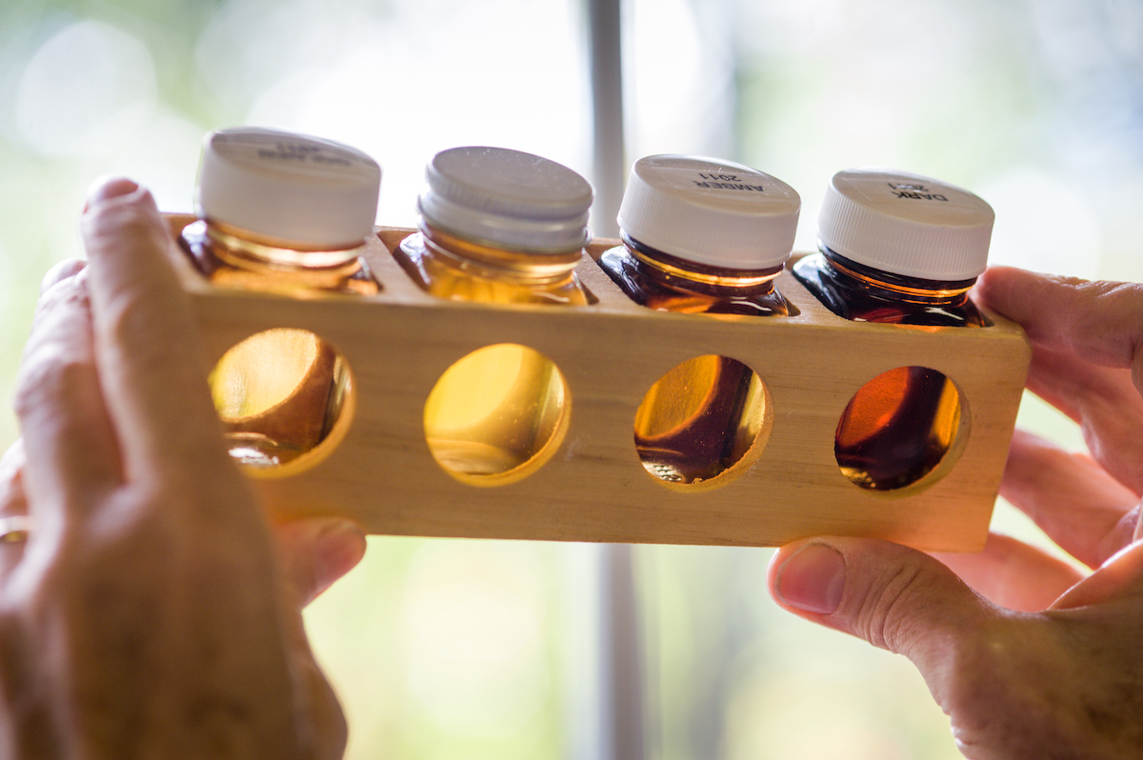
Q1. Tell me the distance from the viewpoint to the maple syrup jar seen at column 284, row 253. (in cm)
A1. Around 27.9 centimeters.

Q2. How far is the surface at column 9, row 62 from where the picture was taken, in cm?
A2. 40.9 centimeters, roughly.

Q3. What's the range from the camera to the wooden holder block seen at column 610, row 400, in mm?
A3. The wooden holder block seen at column 610, row 400 sits about 297 millimeters away.

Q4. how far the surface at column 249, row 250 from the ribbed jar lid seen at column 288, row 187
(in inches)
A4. Straight line: 0.7 inches.

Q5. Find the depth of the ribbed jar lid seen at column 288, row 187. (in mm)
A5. Its depth is about 270 millimeters.

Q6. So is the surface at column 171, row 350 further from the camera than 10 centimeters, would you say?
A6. yes

